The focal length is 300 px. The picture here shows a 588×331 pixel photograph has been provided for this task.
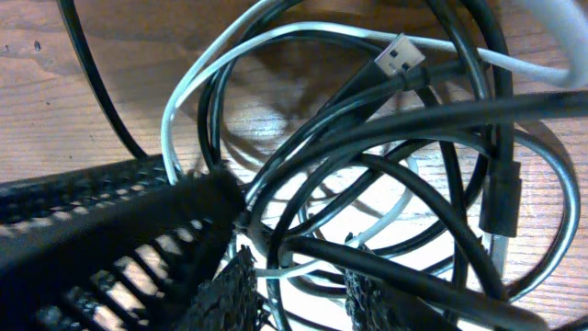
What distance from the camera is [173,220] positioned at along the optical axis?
74mm

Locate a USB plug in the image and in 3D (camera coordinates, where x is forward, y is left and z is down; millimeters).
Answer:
(400, 55), at (98, -36, -36)

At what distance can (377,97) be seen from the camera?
0.323 ft

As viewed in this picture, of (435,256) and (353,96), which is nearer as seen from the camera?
(353,96)

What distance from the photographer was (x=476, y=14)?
0.097 meters

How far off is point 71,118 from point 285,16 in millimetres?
142

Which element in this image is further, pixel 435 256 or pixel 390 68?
pixel 435 256

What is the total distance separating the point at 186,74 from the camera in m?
0.130

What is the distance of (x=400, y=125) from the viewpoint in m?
0.084

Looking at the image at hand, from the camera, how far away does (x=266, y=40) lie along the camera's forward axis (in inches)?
4.69

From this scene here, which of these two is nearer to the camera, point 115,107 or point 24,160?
point 115,107

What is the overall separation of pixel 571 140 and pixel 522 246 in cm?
5.1

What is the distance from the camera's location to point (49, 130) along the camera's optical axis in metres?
0.183

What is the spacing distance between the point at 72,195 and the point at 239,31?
8.8 centimetres

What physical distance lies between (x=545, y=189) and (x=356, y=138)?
0.090m

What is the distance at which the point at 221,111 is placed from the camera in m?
0.142

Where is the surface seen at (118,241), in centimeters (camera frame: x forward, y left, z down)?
(6.2, 3.6, 1.6)

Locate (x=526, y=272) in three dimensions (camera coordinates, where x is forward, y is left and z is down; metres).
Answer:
(0.137, -0.109, 0.050)
